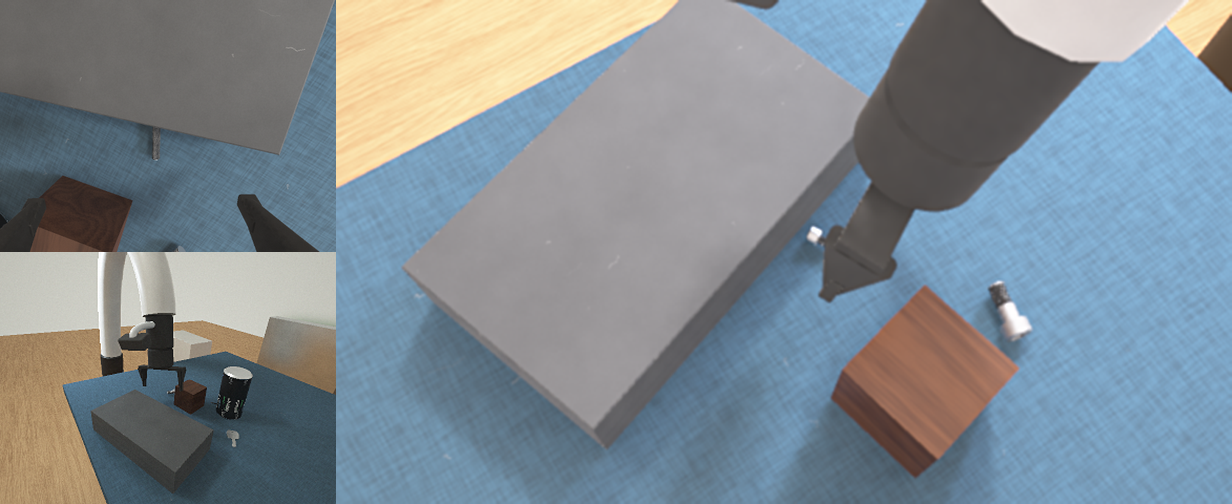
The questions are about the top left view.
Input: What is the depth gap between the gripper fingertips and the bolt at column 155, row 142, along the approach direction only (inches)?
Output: approximately 2.3 inches
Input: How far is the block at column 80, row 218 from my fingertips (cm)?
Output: approximately 5.9 centimetres
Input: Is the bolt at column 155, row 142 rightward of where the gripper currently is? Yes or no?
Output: yes
